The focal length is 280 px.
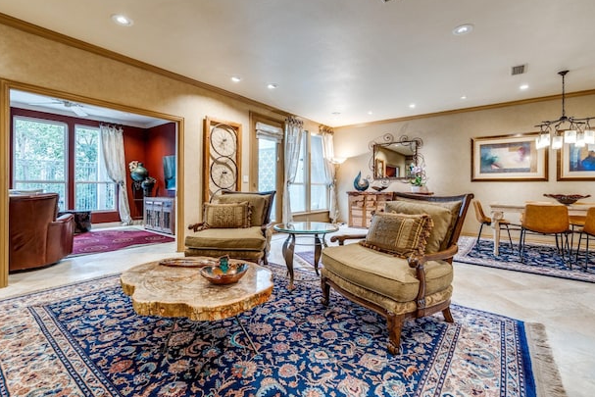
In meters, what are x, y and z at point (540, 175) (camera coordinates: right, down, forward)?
(4.44, -0.41, 5.01)

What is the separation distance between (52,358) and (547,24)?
15.9 ft

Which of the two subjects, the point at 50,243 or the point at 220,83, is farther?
the point at 220,83

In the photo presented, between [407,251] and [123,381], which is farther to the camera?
[407,251]

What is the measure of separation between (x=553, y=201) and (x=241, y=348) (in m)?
5.84

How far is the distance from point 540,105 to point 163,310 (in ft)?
21.6

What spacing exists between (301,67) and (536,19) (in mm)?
2513

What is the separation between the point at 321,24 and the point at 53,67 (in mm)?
2888

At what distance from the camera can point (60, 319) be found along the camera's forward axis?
217 centimetres

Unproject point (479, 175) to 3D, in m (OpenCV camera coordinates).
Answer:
(3.69, -0.46, 5.58)

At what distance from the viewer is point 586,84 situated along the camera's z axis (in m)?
4.29

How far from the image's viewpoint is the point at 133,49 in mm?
3366

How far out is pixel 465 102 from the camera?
5262 millimetres

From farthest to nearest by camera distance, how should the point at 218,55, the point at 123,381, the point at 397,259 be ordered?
1. the point at 218,55
2. the point at 397,259
3. the point at 123,381

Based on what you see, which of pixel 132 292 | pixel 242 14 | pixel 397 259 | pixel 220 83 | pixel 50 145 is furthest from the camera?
pixel 50 145

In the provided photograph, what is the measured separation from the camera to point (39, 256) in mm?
3381

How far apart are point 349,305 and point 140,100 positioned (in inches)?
142

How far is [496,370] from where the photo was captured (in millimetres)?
1555

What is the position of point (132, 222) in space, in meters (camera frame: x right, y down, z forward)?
(-4.28, 0.61, 7.38)

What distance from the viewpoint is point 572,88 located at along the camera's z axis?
446 cm

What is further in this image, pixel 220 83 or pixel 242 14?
pixel 220 83

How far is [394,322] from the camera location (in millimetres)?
1737

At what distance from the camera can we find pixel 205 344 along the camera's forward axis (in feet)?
5.99
